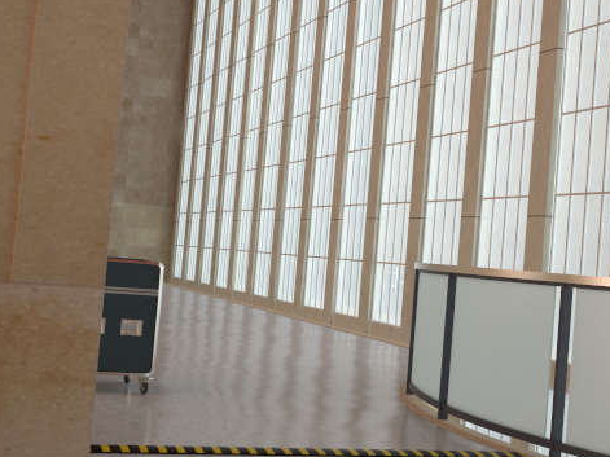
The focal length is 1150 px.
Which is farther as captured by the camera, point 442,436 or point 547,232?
point 547,232

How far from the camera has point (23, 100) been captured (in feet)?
23.1

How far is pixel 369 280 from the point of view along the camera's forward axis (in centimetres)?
3276

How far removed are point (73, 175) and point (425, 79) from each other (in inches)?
933

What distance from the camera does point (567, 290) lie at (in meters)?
10.6

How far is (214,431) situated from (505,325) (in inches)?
121

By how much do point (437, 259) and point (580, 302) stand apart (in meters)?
18.3

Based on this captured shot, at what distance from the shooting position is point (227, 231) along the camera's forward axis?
166 ft

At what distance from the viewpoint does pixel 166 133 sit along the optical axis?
2429 inches

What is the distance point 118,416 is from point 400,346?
42.5ft

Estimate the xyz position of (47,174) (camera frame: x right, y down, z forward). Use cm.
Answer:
(-155, -33, 705)

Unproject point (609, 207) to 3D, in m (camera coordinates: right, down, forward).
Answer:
(5.74, -0.39, 21.28)

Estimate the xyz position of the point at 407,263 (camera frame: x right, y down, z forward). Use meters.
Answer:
(2.71, 0.92, 30.19)

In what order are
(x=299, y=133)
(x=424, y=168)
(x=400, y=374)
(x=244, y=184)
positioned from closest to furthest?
1. (x=400, y=374)
2. (x=424, y=168)
3. (x=299, y=133)
4. (x=244, y=184)

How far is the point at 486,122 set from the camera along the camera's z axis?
26.5 metres

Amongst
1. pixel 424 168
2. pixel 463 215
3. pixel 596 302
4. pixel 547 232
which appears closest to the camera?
pixel 596 302

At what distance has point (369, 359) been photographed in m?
20.3

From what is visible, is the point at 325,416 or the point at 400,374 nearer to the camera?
the point at 325,416

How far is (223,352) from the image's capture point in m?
19.5

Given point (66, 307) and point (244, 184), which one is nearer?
point (66, 307)

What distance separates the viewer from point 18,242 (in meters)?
7.01

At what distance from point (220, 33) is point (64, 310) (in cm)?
4892

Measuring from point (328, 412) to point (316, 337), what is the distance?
38.7 feet
